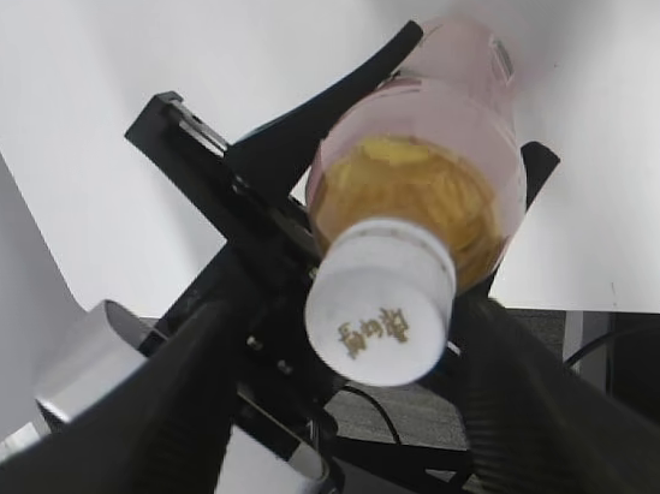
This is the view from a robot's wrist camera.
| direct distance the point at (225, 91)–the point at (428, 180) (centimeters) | 33 |
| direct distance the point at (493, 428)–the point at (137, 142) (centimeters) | 14 |
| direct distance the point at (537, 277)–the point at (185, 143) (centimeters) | 25 |
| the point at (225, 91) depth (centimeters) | 42 |
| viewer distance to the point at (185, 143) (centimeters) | 19 |
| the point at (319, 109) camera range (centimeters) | 18 |
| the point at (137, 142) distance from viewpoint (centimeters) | 19 |
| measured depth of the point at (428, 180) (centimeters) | 12 |
